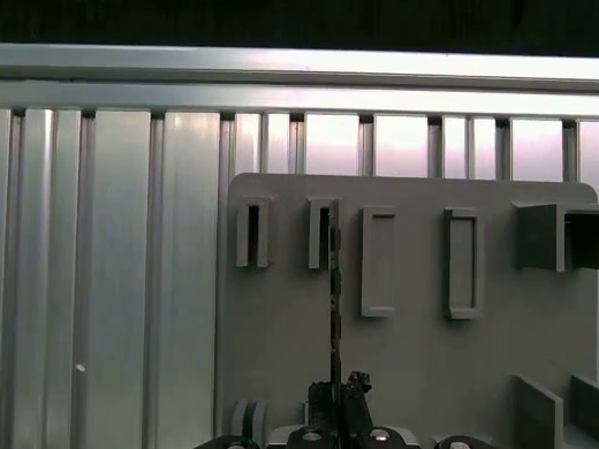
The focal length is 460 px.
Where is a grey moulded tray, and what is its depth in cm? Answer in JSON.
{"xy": [470, 297], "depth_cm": 24.3}
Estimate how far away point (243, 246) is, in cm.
22.9
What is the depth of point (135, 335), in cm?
25.3
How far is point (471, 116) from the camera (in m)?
0.263
